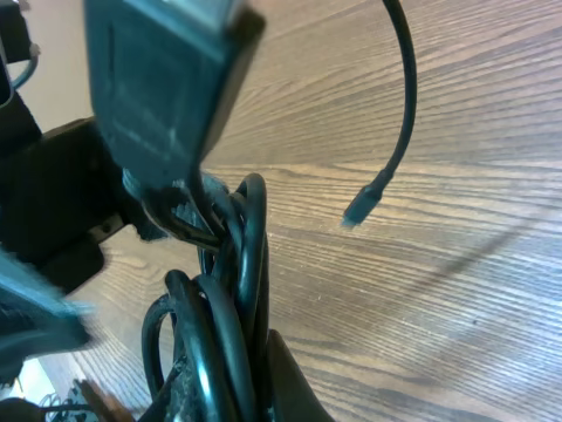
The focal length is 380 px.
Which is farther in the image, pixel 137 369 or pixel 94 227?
pixel 137 369

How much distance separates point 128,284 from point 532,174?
54.0 cm

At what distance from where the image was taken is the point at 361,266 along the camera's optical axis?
1.091 feet

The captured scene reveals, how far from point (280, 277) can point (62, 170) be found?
262 mm

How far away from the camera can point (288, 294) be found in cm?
37.1

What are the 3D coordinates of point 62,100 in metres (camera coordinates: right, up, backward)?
(-0.535, 0.271, -0.884)

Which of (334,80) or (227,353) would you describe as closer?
(227,353)

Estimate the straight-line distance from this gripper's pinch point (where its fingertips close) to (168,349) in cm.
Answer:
41.6

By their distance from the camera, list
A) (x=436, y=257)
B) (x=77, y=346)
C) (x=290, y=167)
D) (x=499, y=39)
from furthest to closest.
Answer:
(x=290, y=167) → (x=499, y=39) → (x=436, y=257) → (x=77, y=346)

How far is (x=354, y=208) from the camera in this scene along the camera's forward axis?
34.6cm

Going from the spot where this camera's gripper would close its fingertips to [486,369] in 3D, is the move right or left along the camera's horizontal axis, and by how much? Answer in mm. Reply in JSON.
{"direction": "right", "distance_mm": 136}

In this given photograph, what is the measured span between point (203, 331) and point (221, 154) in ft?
1.614

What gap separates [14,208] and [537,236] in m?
0.295

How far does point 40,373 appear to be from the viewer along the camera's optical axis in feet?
2.273

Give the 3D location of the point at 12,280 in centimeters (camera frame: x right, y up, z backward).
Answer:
(-7.2, -1.9, -9.6)

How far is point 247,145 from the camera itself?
1.669ft

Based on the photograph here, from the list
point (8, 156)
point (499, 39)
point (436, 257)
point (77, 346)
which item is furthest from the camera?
point (499, 39)

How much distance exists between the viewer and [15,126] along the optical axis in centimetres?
14.5

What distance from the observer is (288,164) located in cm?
44.1

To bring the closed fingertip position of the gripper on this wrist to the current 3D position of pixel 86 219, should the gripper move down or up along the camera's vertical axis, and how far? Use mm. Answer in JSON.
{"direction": "up", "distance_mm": 30}

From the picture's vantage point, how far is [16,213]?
0.473 feet

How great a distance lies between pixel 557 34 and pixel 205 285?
1.126 feet

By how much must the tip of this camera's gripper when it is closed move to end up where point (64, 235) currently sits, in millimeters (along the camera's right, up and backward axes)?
(-89, 24, -68)

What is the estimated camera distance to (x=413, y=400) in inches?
10.55

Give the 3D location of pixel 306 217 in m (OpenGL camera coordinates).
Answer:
(0.025, -0.007, -0.394)

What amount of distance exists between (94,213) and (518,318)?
0.838ft
